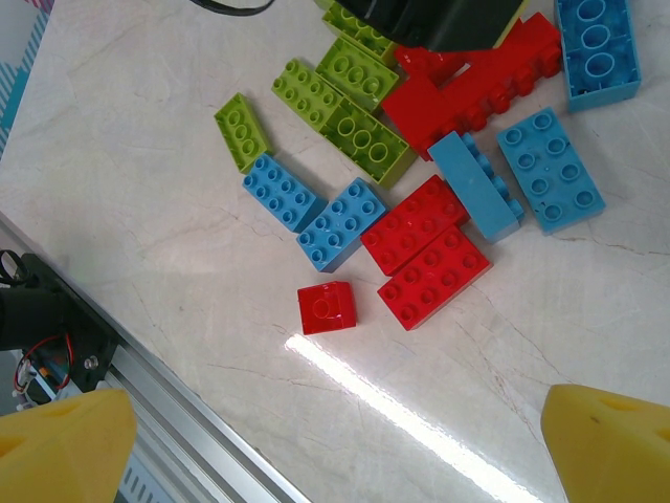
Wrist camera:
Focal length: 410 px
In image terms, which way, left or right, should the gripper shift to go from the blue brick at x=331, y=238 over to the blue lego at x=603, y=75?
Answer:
right
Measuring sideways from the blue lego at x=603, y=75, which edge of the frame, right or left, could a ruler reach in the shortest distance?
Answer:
right
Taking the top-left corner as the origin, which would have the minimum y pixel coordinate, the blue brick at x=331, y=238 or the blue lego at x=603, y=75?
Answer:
the blue lego
